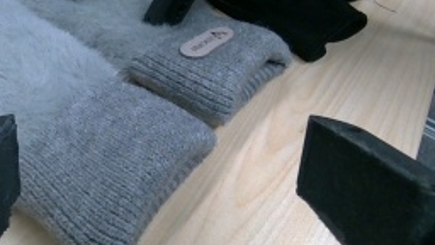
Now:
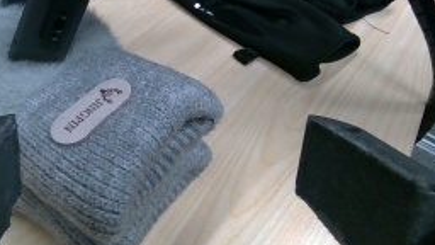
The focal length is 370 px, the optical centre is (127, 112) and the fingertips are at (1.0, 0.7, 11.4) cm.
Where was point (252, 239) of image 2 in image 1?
[258, 229]
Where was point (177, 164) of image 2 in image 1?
[180, 149]
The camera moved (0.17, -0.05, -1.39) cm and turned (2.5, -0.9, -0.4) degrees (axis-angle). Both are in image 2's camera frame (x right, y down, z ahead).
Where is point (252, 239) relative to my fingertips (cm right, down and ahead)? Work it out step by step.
Match in image 1: (258, 229)
Lens distortion: small
Corrected for the turn = (258, 229) rotated by (-2.5, 0.9, 0.4) degrees = (266, 249)
Parallax in x = 266 − 252 = 14 px
Pixels from centre = 266 − 127 = 139 px
Depth = (focal length × move right − pixels from centre × move ahead) / parallax = (370 × 0.17 − 139 × (-1.39)) / 14 = (62.9 − (-193.21)) / 14 = 256.11 / 14 = 18.3 cm
Right of the camera = (x − centre x) × depth / focal length = (252 − 127) × 18.3 / 370 = 6.2 cm
Down from the camera = (y − centre y) × depth / focal length = (239 − 112) × 18.3 / 370 = 6.3 cm
From the fingertips = (right, down, depth) − fingertips = (6.2, 6.3, 18.3) − (1.0, 0.7, 11.4) = (5.2, 5.6, 6.9) cm
Between the fingers? no
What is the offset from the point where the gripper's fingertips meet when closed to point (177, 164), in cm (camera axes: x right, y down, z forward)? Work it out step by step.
Match in image 1: (180, 149)
Lens distortion: small
Corrected for the turn = (180, 149) rotated by (-2.5, 0.9, 0.4) degrees = (186, 166)
Parallax in x = 186 − 177 = 9 px, too small to triangulate
Estimated depth ≈ 16.5 cm
Right of the camera = (x − centre x) × depth / focal length = (177 − 127) × 16.5 / 370 = 2.2 cm
Down from the camera = (y − centre y) × depth / focal length = (164 − 112) × 16.5 / 370 = 2.3 cm
From the fingertips = (right, down, depth) − fingertips = (2.2, 2.3, 16.5) − (1.0, 0.7, 11.4) = (1.2, 1.6, 5.1) cm
Between the fingers? no
